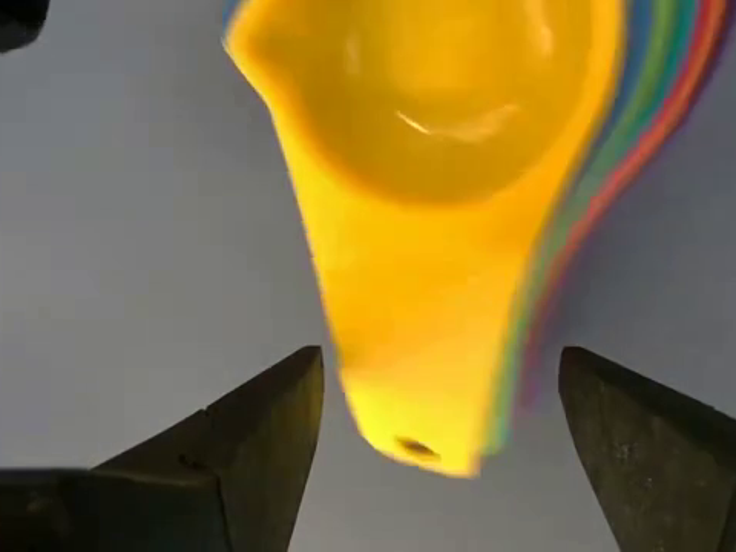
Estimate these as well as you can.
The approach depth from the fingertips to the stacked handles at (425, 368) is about 10 millimetres.
